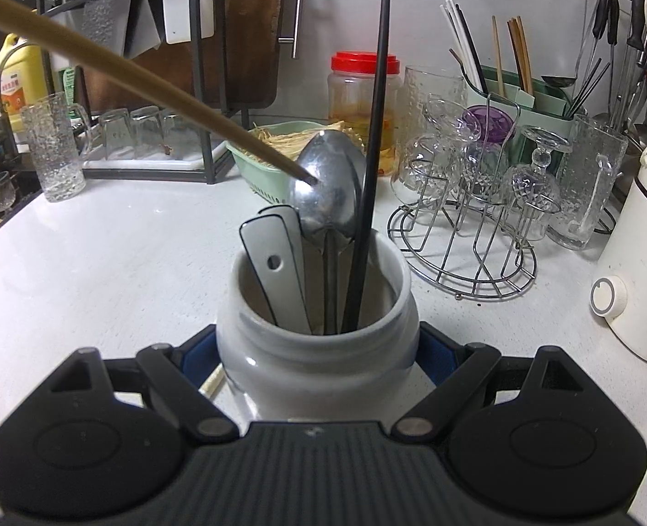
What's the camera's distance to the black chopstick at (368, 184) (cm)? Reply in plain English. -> Looks like 12.7 cm.
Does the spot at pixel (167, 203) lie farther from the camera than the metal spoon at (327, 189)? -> Yes
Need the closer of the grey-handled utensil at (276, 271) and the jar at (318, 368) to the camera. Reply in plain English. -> The jar is nearer.
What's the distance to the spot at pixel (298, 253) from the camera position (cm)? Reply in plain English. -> The spot at pixel (298, 253) sits about 12.4 cm away.
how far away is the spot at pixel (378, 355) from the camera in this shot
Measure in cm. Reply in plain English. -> Roughly 10.0 cm from the viewpoint.
